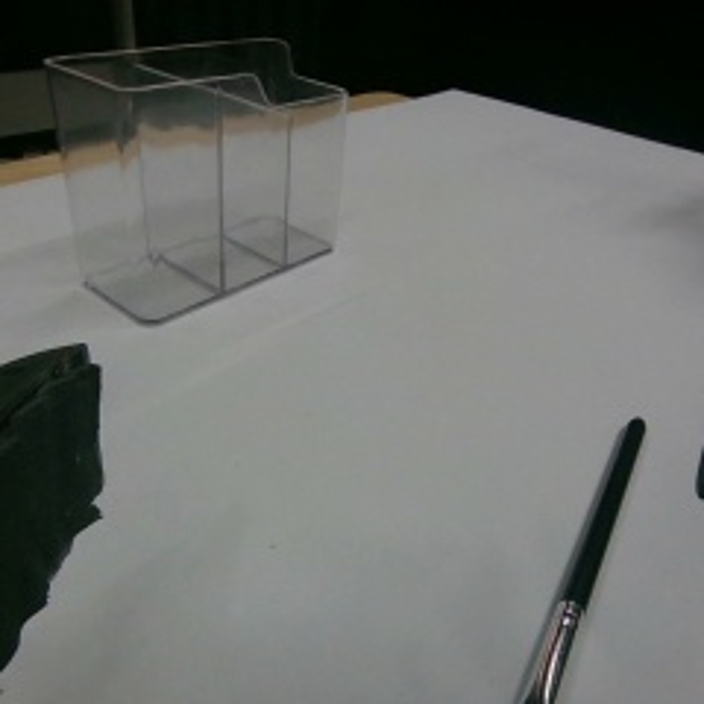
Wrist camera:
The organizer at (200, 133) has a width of 0.131 m.
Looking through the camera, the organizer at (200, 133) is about 0.258 m away.
